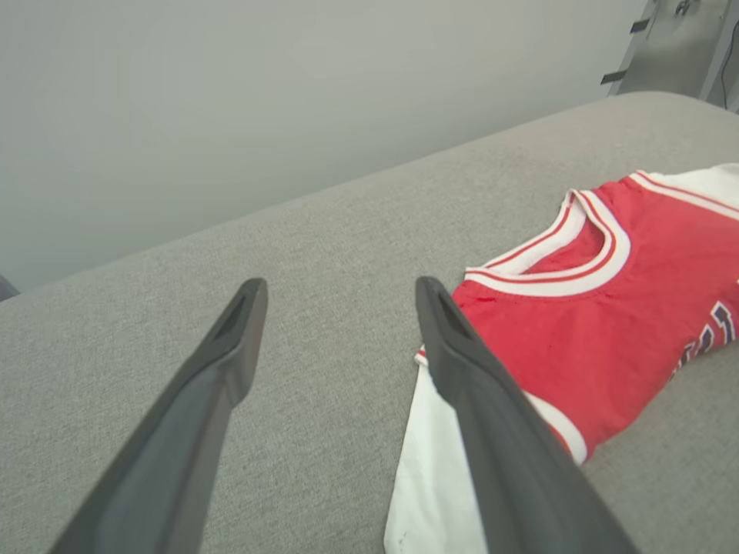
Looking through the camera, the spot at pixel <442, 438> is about 224 mm away.
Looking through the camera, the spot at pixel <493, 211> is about 361 mm away.
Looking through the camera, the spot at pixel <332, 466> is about 213 mm away.
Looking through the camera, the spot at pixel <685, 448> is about 229 mm away.
